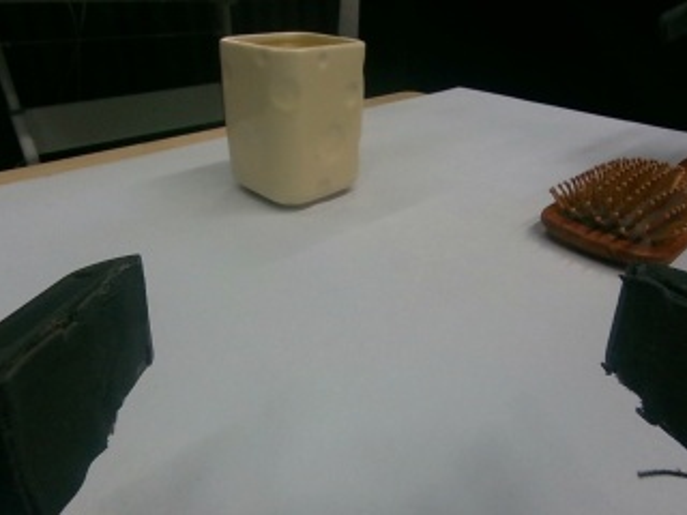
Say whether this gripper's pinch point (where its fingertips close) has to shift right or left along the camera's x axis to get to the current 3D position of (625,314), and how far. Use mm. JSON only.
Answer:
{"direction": "right", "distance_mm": 46}

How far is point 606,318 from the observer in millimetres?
246

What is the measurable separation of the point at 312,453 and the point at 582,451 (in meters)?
0.101

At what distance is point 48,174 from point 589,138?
1.805ft

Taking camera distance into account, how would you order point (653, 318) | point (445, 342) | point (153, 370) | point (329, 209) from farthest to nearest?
point (329, 209)
point (445, 342)
point (153, 370)
point (653, 318)

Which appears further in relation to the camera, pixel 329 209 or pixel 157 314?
pixel 329 209

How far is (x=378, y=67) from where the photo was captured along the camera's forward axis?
161.2 cm

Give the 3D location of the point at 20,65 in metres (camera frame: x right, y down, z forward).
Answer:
(-0.983, -0.585, 1.377)

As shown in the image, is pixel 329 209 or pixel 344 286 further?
pixel 329 209

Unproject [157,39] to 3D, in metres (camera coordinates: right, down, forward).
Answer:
(-0.651, -0.764, 1.603)

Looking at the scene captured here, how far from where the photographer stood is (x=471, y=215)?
347 millimetres

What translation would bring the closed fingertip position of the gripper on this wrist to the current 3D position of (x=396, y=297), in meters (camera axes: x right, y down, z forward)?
(0.020, 0.015, 0.142)

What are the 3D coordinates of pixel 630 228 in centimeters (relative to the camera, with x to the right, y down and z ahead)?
(17.7, -1.8, 28.9)

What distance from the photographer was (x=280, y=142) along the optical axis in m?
0.314

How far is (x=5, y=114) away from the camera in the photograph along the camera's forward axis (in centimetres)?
139.5

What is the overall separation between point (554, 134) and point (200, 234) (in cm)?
43.1

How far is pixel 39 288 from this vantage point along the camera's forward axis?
0.813ft

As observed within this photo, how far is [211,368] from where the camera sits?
204 mm

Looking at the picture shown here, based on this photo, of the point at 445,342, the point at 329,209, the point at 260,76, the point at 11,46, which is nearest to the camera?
the point at 445,342

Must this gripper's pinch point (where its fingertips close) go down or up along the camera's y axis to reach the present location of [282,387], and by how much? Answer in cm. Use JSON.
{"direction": "down", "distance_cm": 4.8}

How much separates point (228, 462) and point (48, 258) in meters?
0.190

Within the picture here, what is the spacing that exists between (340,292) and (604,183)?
21.1 centimetres

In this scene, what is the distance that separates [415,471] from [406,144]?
37.7 cm

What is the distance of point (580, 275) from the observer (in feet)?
0.920

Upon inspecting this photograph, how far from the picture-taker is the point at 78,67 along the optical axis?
1485 millimetres

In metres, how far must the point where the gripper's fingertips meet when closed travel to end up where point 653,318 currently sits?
0.056

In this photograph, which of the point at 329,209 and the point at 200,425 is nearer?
the point at 200,425
